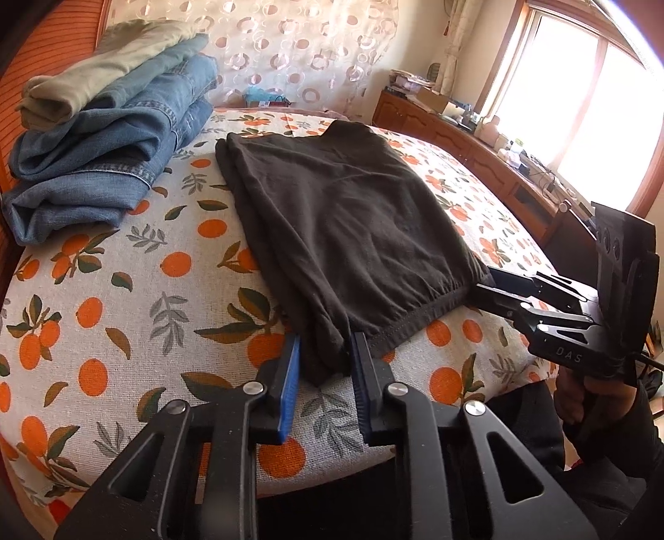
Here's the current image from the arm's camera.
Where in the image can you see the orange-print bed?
(x=125, y=291)
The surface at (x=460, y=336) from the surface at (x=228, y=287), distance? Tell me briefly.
The surface at (x=460, y=336) and the surface at (x=228, y=287) sit about 16.0 centimetres from each other.
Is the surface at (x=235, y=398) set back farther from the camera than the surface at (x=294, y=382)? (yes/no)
no
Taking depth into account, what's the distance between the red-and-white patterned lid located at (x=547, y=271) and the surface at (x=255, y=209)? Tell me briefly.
This photo doesn't show any red-and-white patterned lid.
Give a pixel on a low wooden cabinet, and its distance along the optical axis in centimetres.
(x=477, y=141), 126.0 centimetres
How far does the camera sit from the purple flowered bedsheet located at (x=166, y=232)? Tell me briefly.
I can't see the purple flowered bedsheet here.
